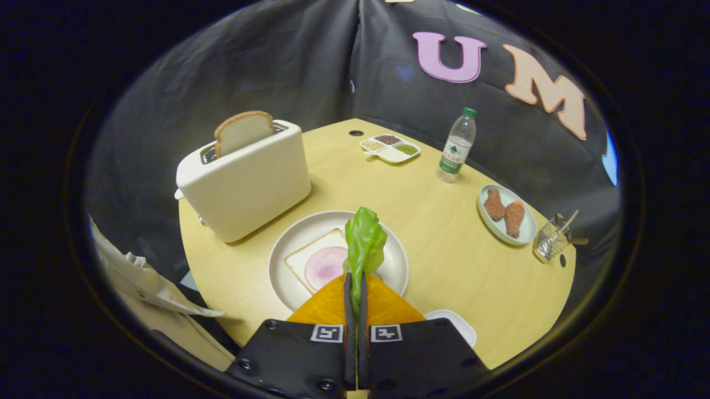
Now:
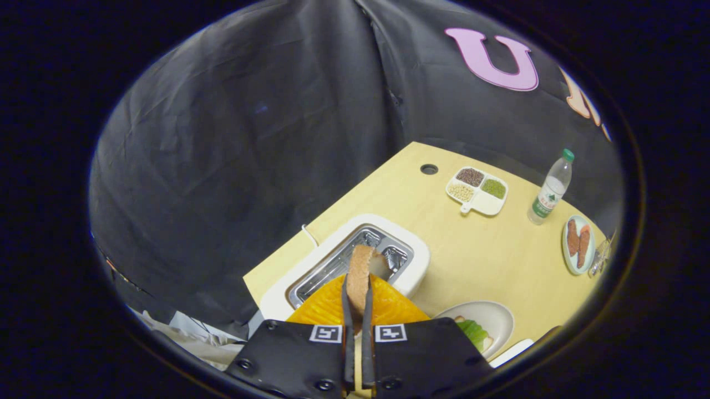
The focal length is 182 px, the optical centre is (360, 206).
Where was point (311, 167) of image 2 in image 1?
hidden
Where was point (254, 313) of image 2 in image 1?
[186, 272]
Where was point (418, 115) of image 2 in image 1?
[366, 99]
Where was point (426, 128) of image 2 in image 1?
[369, 110]
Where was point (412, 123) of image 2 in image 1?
[358, 104]
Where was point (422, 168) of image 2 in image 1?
[351, 132]
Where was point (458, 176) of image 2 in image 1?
[376, 137]
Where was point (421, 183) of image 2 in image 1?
[344, 139]
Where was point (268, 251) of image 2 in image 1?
hidden
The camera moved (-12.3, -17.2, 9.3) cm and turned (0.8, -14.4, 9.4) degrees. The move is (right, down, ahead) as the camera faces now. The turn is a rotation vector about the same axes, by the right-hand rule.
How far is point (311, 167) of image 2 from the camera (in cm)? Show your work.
In image 1: hidden, so can't triangulate
Depth by eye ≈ 67.6 cm
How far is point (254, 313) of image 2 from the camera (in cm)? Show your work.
In image 1: (186, 272)
Lens distortion: too large to triangulate
Depth by eye ≈ 80.7 cm
